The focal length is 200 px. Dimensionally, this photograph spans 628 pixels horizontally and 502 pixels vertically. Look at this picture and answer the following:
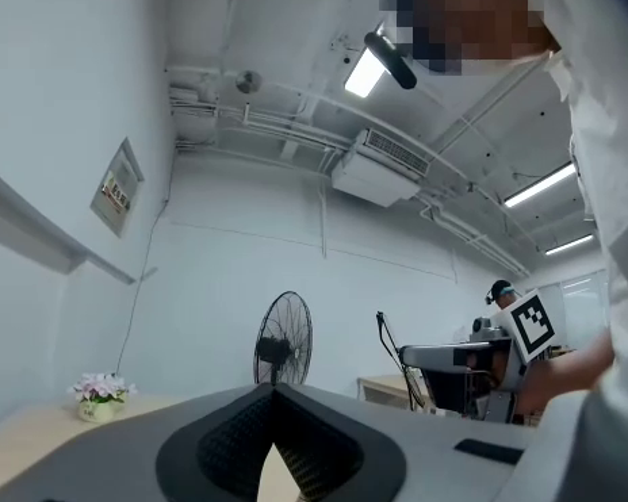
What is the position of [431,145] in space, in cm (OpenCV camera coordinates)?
(165.0, -147.7, 265.7)

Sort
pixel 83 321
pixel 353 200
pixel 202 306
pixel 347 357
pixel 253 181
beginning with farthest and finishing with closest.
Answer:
pixel 353 200, pixel 253 181, pixel 347 357, pixel 202 306, pixel 83 321

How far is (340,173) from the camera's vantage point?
7.978ft

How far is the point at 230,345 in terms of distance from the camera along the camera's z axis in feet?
5.179

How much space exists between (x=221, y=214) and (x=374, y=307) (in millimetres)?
2039

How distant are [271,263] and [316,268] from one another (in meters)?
0.501

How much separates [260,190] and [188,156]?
0.970 m

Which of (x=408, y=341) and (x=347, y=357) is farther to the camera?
(x=408, y=341)

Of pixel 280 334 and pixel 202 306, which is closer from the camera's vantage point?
pixel 280 334

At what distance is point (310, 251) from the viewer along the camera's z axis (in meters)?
2.294

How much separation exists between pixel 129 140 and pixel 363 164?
7.128 ft

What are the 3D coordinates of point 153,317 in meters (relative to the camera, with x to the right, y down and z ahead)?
(-1.386, 0.554, 1.366)

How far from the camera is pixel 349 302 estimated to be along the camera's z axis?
227.2cm

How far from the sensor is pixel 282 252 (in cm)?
214.1

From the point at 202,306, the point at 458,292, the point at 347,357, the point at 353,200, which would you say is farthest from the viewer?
the point at 458,292

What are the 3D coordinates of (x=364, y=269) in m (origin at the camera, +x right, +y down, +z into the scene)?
(0.627, 0.225, 2.531)

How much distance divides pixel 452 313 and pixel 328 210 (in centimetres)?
261.1

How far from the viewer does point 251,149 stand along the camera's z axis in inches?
93.72

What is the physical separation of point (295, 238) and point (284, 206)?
421 millimetres

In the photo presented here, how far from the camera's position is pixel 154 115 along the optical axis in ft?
4.083

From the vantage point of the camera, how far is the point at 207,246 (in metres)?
1.821

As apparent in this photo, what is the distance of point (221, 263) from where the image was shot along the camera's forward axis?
5.976ft
